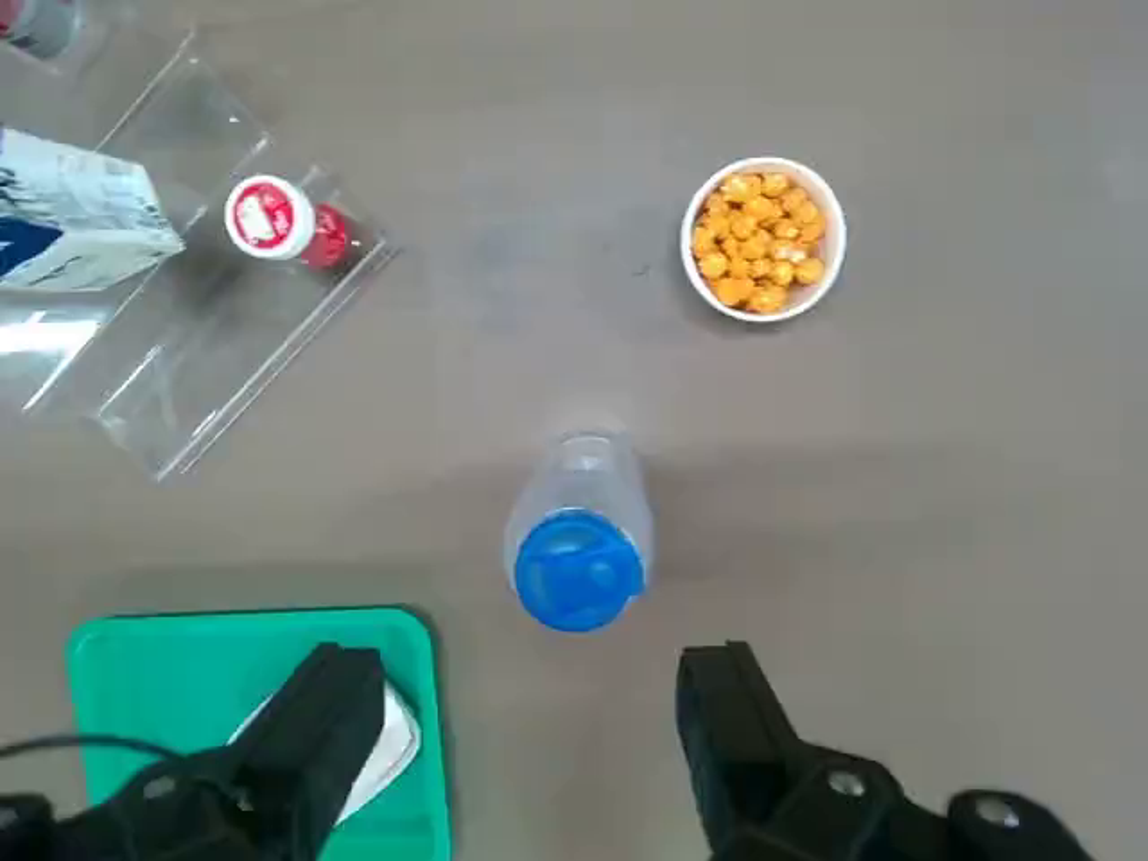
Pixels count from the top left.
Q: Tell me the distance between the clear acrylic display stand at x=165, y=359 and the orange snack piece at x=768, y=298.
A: 0.51m
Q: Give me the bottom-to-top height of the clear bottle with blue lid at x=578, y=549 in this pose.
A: 0.25m
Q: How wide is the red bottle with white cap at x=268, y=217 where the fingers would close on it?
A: 0.05m
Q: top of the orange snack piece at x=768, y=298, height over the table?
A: 0.06m
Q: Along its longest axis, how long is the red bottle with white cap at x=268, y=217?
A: 0.09m
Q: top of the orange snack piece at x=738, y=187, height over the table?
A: 0.06m
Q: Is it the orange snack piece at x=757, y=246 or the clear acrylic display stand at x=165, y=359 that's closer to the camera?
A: the orange snack piece
